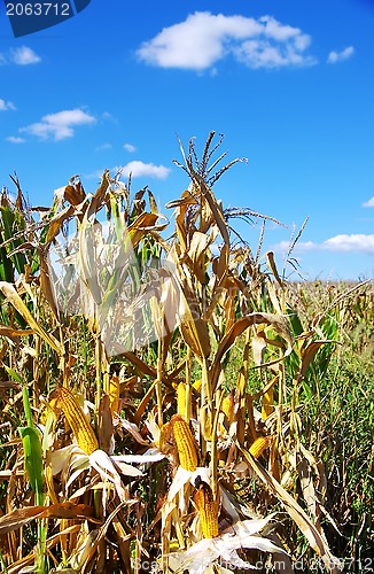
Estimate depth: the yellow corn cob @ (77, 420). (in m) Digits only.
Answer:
2.32
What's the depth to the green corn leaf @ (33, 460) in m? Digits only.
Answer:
2.11
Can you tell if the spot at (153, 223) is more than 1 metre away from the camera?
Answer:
yes
